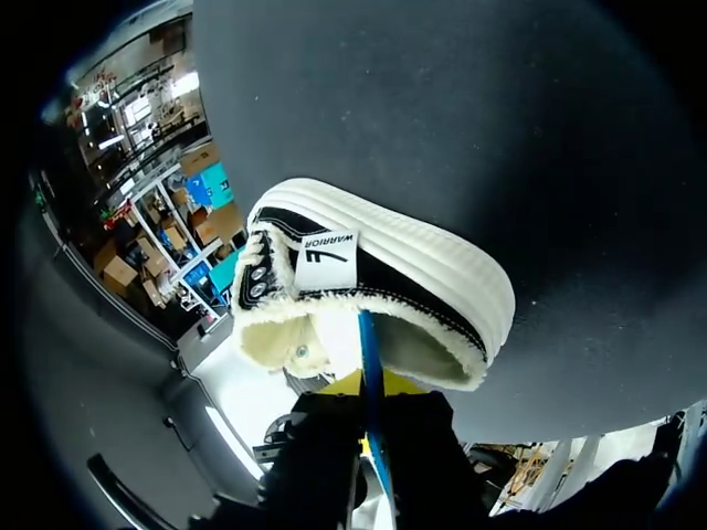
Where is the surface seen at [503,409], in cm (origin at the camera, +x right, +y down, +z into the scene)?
(13.9, 13.2, 18.5)

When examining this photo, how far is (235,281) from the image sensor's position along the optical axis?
13.8 centimetres

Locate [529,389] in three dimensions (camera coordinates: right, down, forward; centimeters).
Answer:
(12.7, 8.5, 13.7)

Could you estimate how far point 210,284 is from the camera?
2713 millimetres

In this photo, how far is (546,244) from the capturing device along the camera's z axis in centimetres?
7.7

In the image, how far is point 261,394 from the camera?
2.765 metres

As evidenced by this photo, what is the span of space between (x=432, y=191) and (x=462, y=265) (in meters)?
0.039

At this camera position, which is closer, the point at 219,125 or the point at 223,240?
the point at 219,125

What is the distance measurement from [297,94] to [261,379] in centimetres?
350.7

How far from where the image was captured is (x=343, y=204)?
143mm

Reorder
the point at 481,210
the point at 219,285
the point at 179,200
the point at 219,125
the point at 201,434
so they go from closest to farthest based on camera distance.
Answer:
the point at 481,210, the point at 219,125, the point at 219,285, the point at 179,200, the point at 201,434

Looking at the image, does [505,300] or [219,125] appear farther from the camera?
[219,125]

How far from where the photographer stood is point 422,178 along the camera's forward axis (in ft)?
0.342

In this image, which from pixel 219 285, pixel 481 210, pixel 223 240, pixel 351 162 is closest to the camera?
pixel 481 210

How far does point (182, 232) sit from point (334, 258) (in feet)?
8.852

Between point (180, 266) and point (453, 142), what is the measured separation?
301.3cm

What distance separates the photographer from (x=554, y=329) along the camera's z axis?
95 millimetres

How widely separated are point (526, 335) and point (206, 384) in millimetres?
4053

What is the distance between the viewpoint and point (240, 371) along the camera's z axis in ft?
9.540

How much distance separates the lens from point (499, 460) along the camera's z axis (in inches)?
53.66

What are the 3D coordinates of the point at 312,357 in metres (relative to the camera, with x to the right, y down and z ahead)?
(-0.043, 0.057, 0.166)

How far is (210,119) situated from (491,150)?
0.447 meters

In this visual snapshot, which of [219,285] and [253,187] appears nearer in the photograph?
[253,187]
